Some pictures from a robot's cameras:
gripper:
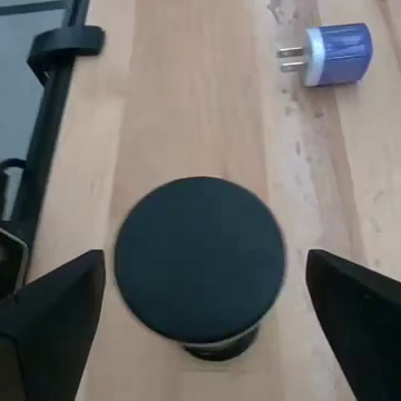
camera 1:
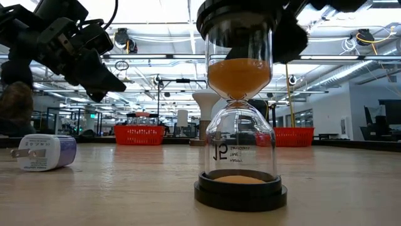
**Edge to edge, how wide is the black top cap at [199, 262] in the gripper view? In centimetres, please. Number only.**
4.3

